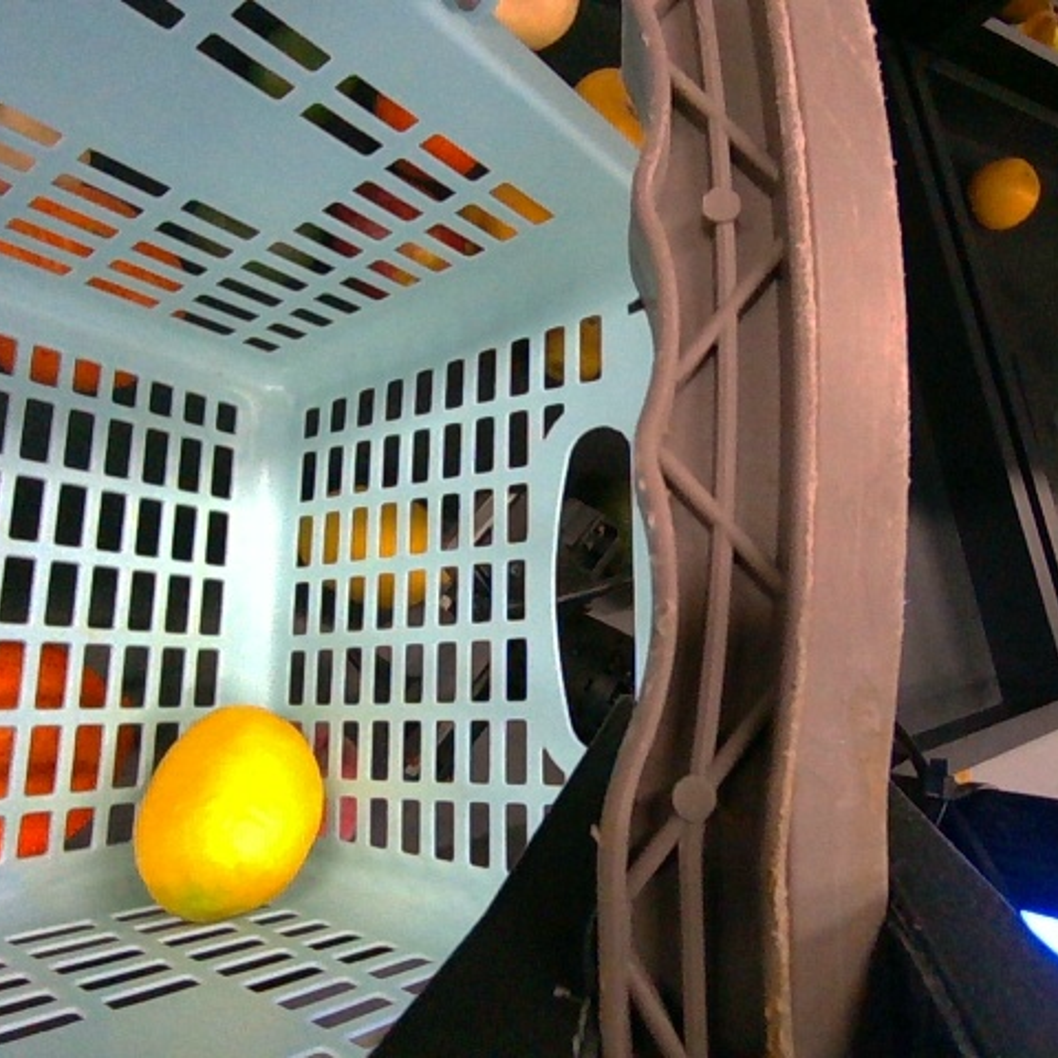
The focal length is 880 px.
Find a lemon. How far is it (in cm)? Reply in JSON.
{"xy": [234, 799], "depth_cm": 29.0}
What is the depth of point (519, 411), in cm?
31.7
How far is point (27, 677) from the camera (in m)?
0.282
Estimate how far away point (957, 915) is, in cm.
6.8
